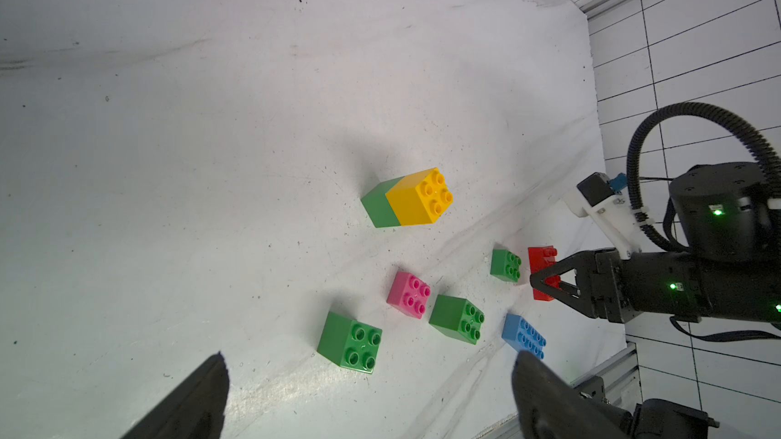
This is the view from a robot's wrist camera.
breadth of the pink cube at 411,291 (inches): 1.4
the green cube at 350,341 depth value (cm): 23.0
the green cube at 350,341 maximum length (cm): 4.6
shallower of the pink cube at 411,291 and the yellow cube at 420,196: yellow cube
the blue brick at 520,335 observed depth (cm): 38.5
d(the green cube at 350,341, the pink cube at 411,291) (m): 0.088
